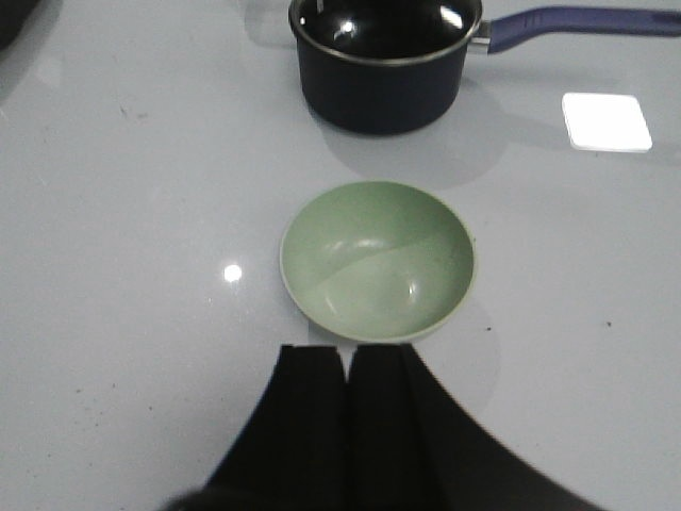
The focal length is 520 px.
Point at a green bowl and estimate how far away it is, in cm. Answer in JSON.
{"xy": [377, 258], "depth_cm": 42.6}
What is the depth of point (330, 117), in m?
0.503
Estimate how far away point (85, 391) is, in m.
0.363
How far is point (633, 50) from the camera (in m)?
0.578
